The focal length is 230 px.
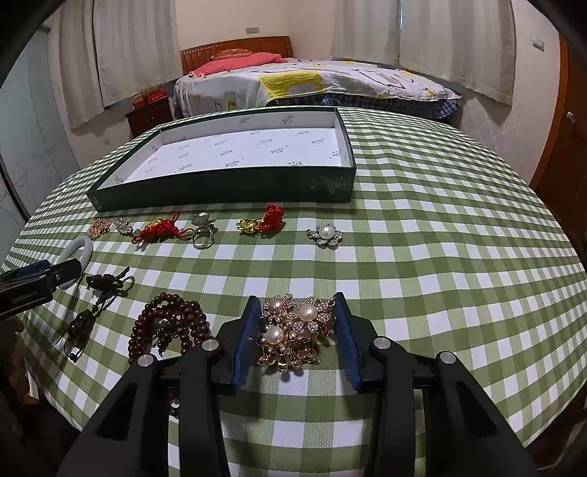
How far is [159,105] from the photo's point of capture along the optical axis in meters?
1.52

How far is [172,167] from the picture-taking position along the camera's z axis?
0.27 meters

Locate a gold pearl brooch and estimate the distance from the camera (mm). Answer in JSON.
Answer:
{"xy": [295, 330], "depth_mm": 109}

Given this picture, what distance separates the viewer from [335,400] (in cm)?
9.0

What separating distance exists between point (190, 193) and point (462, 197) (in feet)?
0.93

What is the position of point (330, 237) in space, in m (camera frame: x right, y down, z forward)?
(0.024, -0.006, 0.159)

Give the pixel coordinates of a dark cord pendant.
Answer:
(106, 290)

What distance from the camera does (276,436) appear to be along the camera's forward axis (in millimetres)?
78

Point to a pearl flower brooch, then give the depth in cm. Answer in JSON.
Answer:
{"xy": [325, 235], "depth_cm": 15.9}

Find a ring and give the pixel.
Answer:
(203, 235)

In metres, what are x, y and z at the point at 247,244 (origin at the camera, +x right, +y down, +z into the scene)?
(-0.036, -0.001, 0.163)

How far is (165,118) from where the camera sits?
1642 mm

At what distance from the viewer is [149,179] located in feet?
0.58

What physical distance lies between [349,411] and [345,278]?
0.08m

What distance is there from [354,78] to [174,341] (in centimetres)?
90.3

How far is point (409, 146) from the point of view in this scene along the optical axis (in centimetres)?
28.3

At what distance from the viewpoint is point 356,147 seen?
0.28m

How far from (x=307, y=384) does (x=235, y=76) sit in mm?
853

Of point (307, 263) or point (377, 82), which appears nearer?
point (307, 263)

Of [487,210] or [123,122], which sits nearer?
[487,210]

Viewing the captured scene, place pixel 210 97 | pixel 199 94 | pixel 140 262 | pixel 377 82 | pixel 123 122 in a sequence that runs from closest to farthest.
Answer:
pixel 140 262, pixel 377 82, pixel 210 97, pixel 199 94, pixel 123 122
